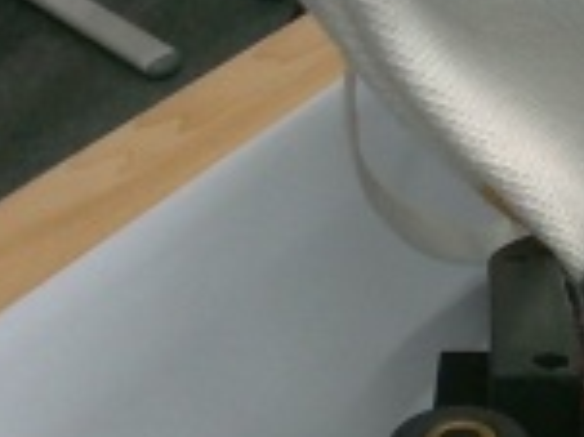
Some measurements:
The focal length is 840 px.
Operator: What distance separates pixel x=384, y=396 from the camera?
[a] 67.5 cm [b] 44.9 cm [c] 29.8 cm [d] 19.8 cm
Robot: [c]
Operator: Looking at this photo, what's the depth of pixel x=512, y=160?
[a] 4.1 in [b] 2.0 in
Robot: [a]
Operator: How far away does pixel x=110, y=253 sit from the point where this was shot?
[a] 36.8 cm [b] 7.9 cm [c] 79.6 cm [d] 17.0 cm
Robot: [a]
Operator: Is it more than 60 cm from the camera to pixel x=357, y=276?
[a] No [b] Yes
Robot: [a]
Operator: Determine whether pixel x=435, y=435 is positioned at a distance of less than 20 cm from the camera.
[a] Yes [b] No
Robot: [a]
